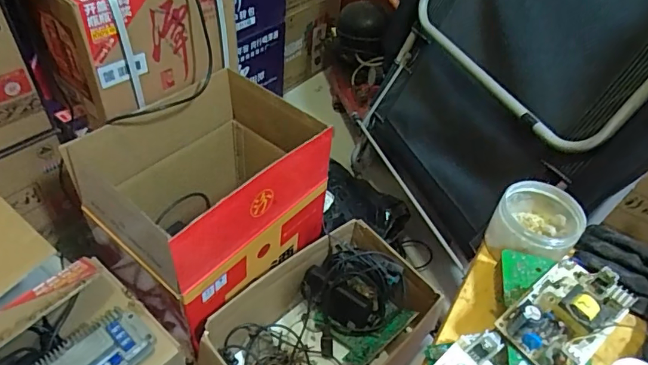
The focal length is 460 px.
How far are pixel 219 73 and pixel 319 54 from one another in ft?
2.41

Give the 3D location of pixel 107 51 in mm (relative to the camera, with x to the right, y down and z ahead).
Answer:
(-349, -211, 739)

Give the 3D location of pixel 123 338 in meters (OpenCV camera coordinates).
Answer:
(-0.272, 0.212, 0.622)

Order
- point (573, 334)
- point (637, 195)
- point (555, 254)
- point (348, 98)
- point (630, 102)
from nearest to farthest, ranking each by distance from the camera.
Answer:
point (573, 334) < point (555, 254) < point (630, 102) < point (637, 195) < point (348, 98)

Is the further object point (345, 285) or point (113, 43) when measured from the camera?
point (345, 285)

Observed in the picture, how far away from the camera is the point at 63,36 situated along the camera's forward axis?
74.8 cm

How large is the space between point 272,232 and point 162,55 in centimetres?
37.9

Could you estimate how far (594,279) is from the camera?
1.419ft

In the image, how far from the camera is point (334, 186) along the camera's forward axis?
126.2 cm

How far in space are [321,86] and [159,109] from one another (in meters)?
0.88

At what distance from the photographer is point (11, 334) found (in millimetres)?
598

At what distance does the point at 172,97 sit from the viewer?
2.801 feet

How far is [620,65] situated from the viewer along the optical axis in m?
0.67

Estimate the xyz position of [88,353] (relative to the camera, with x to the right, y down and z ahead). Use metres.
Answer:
(-0.312, 0.226, 0.605)

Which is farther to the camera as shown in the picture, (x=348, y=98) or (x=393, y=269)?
(x=348, y=98)

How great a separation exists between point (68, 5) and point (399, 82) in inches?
26.53

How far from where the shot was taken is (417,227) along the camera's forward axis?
3.689 feet

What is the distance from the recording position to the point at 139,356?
624 mm

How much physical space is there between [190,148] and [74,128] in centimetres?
22.4

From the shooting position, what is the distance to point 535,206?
525 mm

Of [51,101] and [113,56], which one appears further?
[51,101]

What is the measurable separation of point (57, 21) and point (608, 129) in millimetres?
851

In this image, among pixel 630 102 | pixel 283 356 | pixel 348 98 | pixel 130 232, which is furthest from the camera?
pixel 348 98
